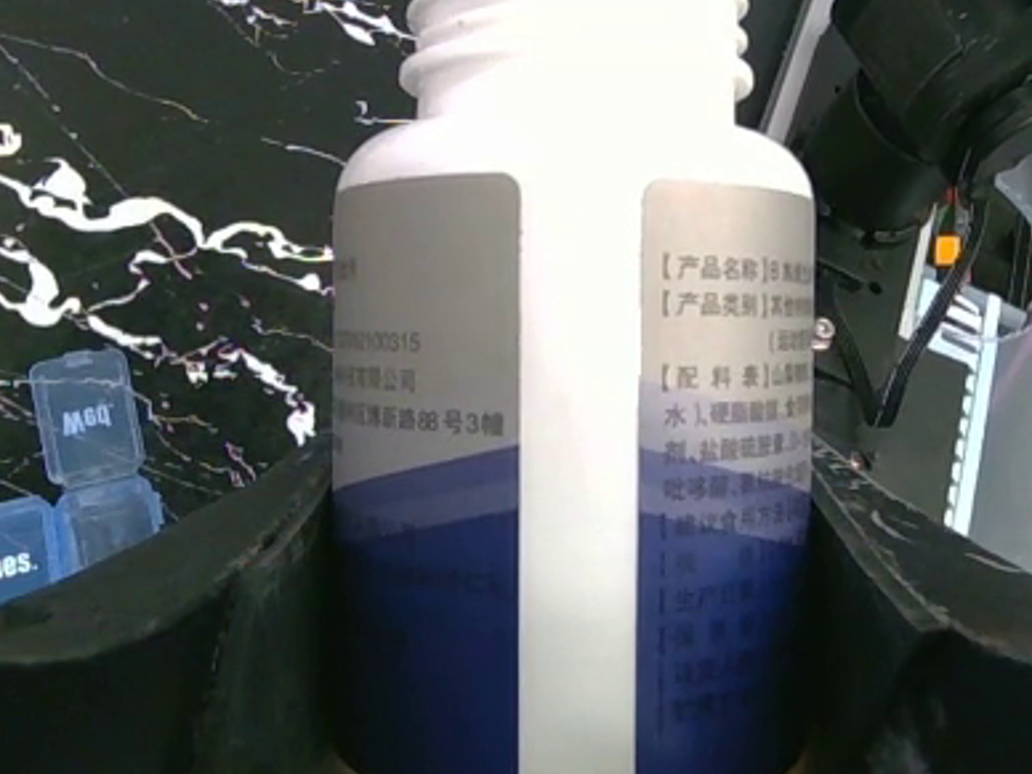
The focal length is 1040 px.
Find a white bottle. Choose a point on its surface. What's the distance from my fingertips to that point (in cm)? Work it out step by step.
Where the fingertips would meet: at (570, 434), depth ≈ 14.9 cm
White bottle: at (575, 256), depth ≈ 8.9 cm
Ahead = object depth − fingertip depth = 8.9 − 14.9 = -6.0 cm
Right of the fingertips ≈ 0.1 cm
Down from the fingertips ≈ -2.3 cm
Total distance = √(ahead² + right² + down²) = √((-6.0)² + 0.1² + (-2.3)²) = 6.4 cm
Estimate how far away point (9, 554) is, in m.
0.30
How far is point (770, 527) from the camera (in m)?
0.10
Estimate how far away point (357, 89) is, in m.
0.44
